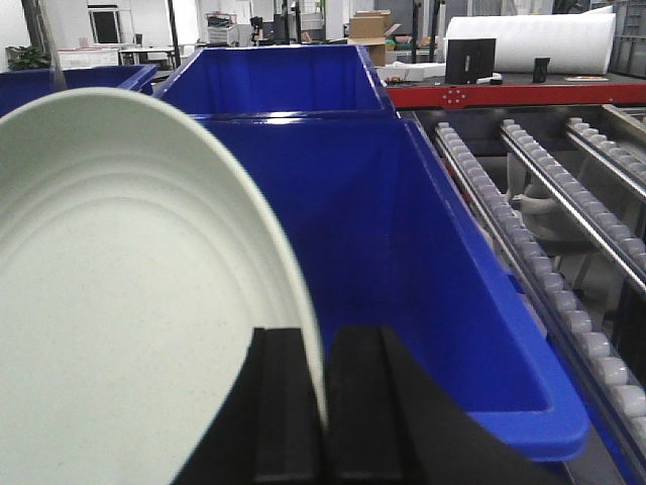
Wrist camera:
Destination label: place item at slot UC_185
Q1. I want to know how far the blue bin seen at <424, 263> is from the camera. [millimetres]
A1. About 501 millimetres.

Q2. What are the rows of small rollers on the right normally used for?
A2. Moving items along

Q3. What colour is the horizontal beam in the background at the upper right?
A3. Red

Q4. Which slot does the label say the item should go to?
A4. UC_185

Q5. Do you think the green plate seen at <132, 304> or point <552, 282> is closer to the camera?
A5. The green plate seen at <132, 304>.

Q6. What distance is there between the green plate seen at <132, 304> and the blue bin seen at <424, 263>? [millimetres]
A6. About 369 millimetres.

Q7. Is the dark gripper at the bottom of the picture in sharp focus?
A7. No, the dark gripper at the bottom looks blurry.

